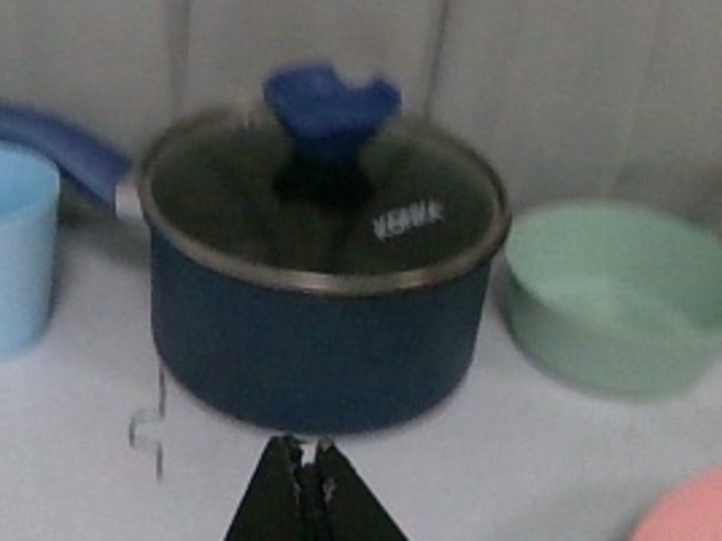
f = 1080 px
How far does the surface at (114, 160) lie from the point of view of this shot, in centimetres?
About 52.6 centimetres
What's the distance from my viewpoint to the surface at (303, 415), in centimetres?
About 48.2 centimetres
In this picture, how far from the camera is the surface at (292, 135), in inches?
About 18.6 inches
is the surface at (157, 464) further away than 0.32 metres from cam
Yep
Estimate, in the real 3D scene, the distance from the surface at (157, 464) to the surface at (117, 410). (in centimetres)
About 3.9 centimetres
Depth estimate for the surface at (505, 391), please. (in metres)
About 0.542 metres
